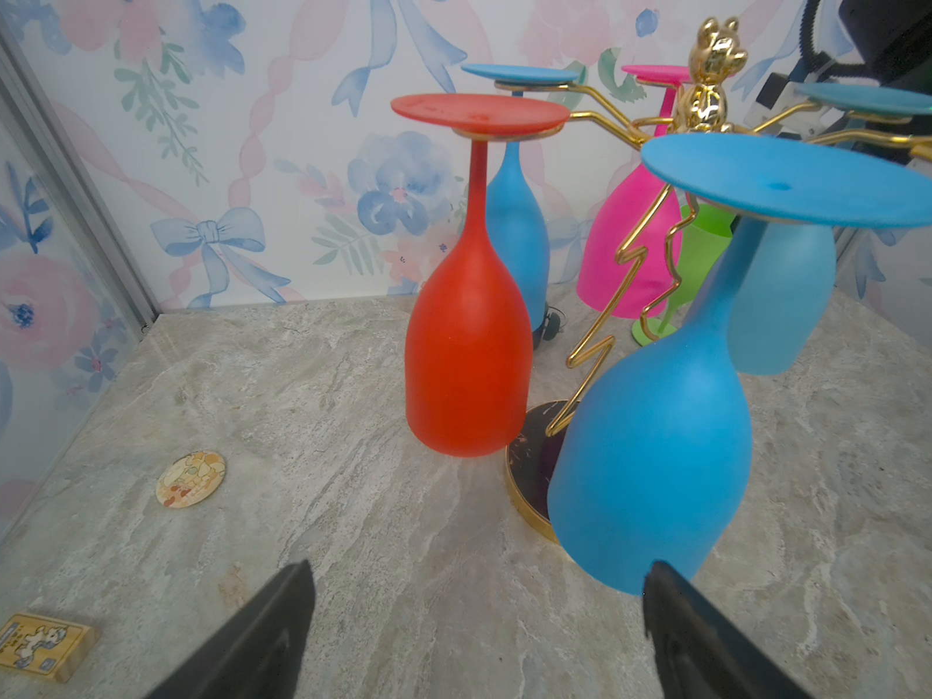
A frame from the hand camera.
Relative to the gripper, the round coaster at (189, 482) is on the left.
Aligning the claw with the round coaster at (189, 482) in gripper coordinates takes 0.27 meters to the left and 0.18 meters down.
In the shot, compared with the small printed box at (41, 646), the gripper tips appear higher.
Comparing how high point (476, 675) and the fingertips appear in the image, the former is lower.
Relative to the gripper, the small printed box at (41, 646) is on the left.
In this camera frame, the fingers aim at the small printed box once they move down.
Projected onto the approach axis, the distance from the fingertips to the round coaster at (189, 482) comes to 0.23 meters.
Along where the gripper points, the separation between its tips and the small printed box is 0.10 meters.
